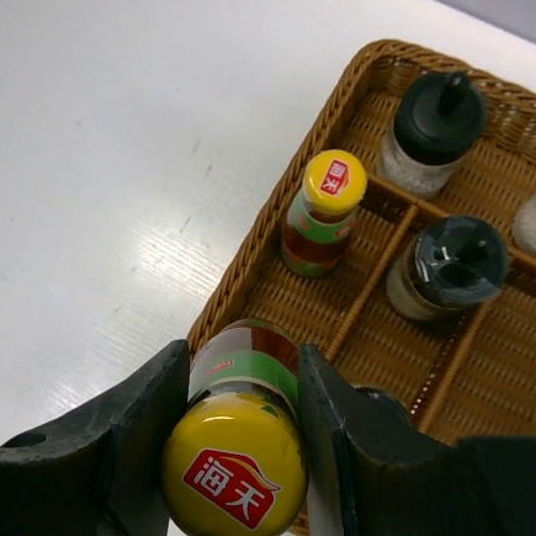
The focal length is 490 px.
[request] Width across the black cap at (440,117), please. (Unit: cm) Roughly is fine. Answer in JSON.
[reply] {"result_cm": 6}
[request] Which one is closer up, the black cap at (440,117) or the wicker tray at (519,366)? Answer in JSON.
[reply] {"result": "black cap"}
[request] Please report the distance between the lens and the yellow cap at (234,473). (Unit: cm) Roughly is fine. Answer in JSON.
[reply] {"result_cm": 10}
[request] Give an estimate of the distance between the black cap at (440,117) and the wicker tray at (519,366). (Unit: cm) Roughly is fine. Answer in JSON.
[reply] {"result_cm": 22}
